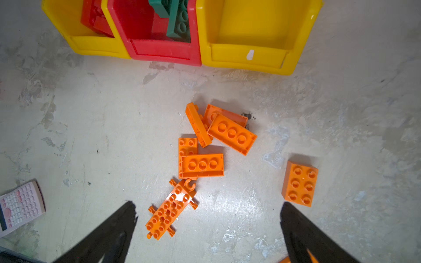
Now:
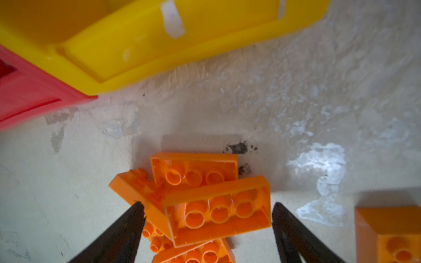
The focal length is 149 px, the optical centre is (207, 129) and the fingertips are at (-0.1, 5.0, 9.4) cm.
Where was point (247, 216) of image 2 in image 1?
[240, 144]
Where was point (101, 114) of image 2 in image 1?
[185, 75]
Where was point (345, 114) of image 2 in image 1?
[294, 116]
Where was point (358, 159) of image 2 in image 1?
[294, 137]
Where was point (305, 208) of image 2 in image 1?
[267, 155]
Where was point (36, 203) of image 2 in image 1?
[103, 109]
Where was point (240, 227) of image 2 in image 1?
[236, 147]
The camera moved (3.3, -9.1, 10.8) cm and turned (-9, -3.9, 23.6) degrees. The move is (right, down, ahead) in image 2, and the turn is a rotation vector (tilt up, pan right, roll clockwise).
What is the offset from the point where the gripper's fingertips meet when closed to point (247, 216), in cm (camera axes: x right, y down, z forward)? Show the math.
Same point in image 1: (240, 144)
Lens distortion: small
Corrected for the turn = (240, 144) rotated by (9, 3.9, -23.6) degrees = (249, 104)
Shift in y = 104 - 216 = -112 px
Pixels from centre = 104 - 129 = -25 px
Depth = (focal length * move down - pixels from centre * move ahead) / shift = (149 * (-9.1) - (-25) * 10.8) / (-112) = (-1355.9 - (-270)) / (-112) = -1085.9 / (-112) = 9.7 cm
Right of the camera ~ 2.6 cm
Down from the camera ~ 5.3 cm
From the fingertips = (right, down, depth) - fingertips = (2.6, 5.3, 9.7) - (-0.1, 5.0, 9.4) = (2.7, 0.3, 0.3) cm
Between the fingers? maybe
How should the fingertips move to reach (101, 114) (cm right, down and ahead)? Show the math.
Same point in image 1: (185, 75)
Lens distortion: small
Corrected for the turn = (185, 75) rotated by (9, 3.9, -23.6) degrees = (168, 61)
Shift in x = 168 - 101 = 67 px
Pixels from centre = 168 - 207 = -39 px
Depth = (focal length * move right - pixels from centre * move ahead) / shift = (149 * 3.3 - (-39) * 10.8) / 67 = (491.7 - (-421.2)) / 67 = 912.9 / 67 = 13.6 cm
Right of the camera = (x - centre x) * depth / focal length = (101 - 207) * 13.6 / 149 = -9.7 cm
Down from the camera = (y - centre y) * depth / focal length = (114 - 129) * 13.6 / 149 = -1.4 cm
From the fingertips = (right, down, depth) - fingertips = (-9.7, -1.4, 13.6) - (-0.1, 5.0, 9.4) = (-9.6, -6.4, 4.2) cm
Between the fingers? no
